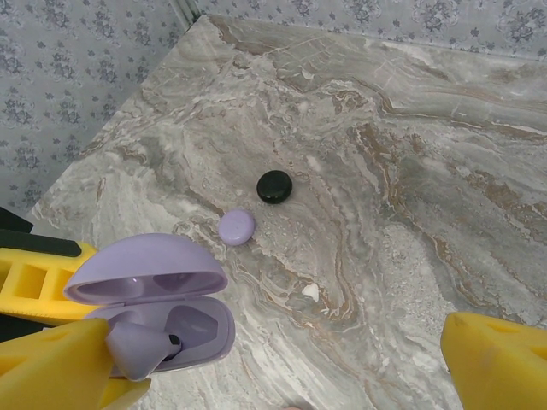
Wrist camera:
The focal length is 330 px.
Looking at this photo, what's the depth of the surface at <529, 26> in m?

~0.435 meters

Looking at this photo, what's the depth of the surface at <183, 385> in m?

~0.381 meters

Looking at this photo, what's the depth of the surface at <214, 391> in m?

~0.368 meters

